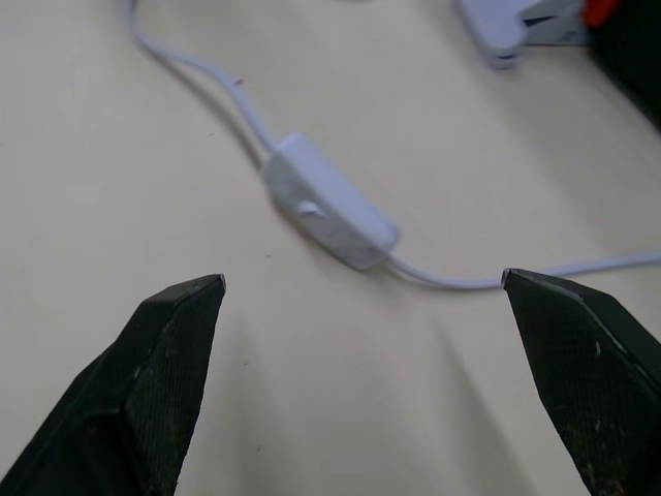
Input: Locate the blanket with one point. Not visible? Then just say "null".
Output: null
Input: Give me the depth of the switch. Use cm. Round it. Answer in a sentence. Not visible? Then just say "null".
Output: From the lens, the switch is about 15cm away.
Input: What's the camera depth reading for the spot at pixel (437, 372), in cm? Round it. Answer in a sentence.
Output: The photo places the spot at pixel (437, 372) at a depth of 15cm.
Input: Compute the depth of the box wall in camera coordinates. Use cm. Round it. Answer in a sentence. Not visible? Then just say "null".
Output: null
